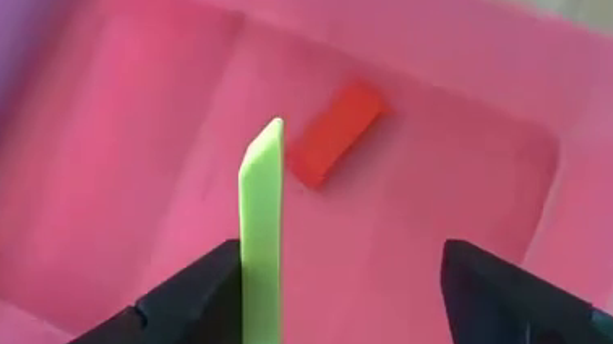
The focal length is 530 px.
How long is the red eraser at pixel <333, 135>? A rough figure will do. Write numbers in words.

fifty-three millimetres

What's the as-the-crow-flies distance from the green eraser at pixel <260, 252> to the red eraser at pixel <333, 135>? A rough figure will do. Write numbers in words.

one hundred thirty-eight millimetres

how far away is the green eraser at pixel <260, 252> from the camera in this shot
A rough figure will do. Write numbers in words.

ninety-six millimetres

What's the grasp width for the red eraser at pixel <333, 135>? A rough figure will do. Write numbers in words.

twenty-one millimetres

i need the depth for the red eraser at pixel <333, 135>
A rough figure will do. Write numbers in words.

two hundred twenty-eight millimetres

